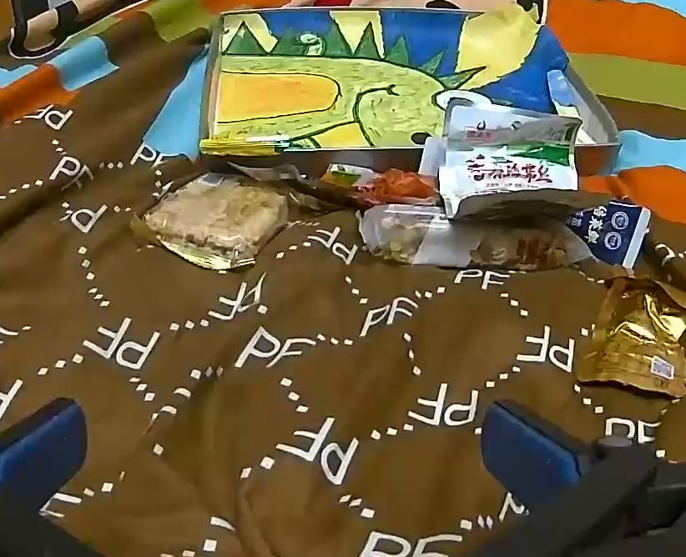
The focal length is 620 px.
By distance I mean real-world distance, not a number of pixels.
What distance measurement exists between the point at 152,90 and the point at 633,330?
16.40 inches

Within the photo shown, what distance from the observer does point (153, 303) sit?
32.6 cm

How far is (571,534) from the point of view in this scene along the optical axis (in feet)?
0.23

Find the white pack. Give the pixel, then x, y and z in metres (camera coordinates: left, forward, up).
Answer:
[510,169], at (-0.116, 0.412, 0.074)

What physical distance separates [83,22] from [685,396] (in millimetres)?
683

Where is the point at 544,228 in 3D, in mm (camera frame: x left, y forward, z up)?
(-129, 382, 31)

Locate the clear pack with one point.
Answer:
[214,219]

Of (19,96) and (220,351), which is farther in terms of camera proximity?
(19,96)

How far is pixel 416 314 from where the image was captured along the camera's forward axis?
33.7cm

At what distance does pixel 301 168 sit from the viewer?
453 millimetres

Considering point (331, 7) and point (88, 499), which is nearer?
point (88, 499)

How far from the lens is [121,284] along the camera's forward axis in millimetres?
332

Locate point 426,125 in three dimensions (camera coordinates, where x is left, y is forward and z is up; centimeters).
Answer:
(-7.6, 54.3, 13.6)

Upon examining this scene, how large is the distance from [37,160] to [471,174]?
0.30 m

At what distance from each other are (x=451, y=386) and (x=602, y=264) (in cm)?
17.1

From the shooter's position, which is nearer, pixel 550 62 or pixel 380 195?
pixel 380 195

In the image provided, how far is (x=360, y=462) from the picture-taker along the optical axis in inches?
9.94

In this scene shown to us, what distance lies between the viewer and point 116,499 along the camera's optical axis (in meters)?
0.22

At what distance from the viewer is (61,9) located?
602 millimetres
